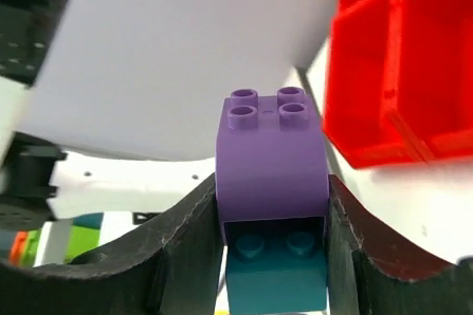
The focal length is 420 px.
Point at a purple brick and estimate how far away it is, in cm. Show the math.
Location: (272, 161)
Edge pixels: (216, 162), (323, 149)
Size in pixels = √((323 - 216)² + (162 - 149)²) = 108 px
Physical size ≈ 3.2 cm
Distance = focal length · physical size / size in pixels = 420 · 3.2 / 108 = 12.4 cm
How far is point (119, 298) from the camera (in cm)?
5.7
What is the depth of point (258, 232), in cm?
13.0
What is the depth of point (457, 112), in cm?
39.4
